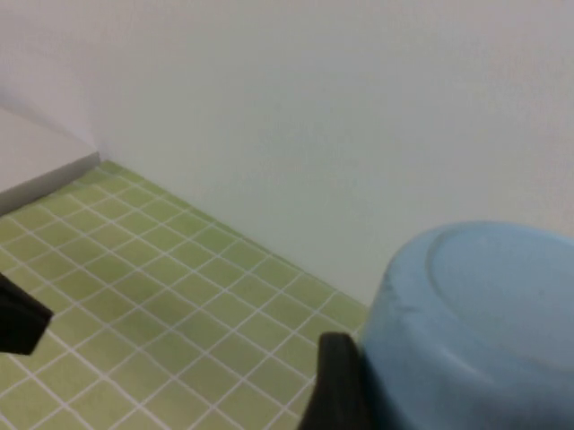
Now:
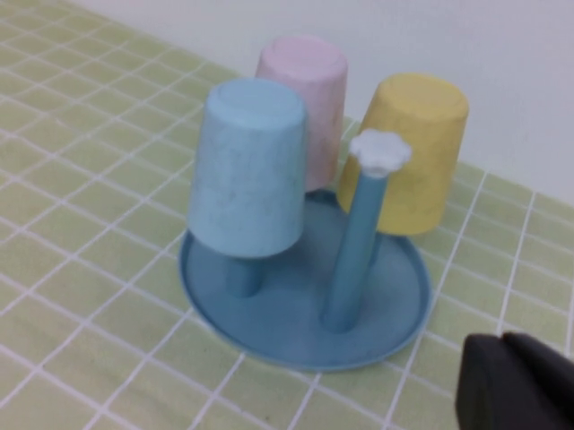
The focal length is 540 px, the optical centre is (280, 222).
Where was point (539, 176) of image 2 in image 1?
out of view
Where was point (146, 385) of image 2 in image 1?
out of view
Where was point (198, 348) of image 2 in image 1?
out of view
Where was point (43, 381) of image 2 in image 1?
out of view
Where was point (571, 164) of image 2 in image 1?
out of view
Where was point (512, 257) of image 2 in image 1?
out of view
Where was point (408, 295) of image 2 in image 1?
out of view
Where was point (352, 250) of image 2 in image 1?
out of view
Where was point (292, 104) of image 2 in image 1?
out of view
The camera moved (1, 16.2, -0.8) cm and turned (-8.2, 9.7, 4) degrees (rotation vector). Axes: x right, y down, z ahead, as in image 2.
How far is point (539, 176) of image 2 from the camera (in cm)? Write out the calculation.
Same point in image 1: out of view, so can't triangulate
Estimated depth ~ 53.9 cm
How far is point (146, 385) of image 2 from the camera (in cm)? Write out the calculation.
Same point in image 1: out of view, so can't triangulate
Estimated depth ~ 32.8 cm
